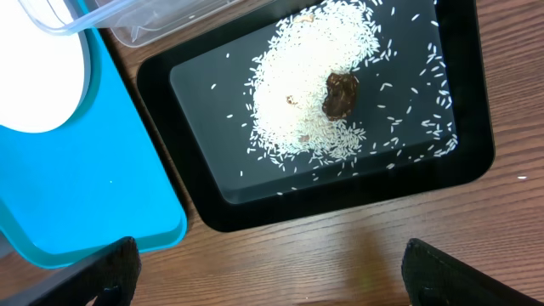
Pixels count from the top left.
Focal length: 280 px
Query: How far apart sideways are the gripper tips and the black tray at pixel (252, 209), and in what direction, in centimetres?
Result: left by 2.1 cm
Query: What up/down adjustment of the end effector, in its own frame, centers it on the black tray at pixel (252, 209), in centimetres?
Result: down by 11.9 cm
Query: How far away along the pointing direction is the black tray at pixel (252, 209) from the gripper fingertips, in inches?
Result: 7.4 in
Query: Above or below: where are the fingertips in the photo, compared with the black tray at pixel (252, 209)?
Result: below
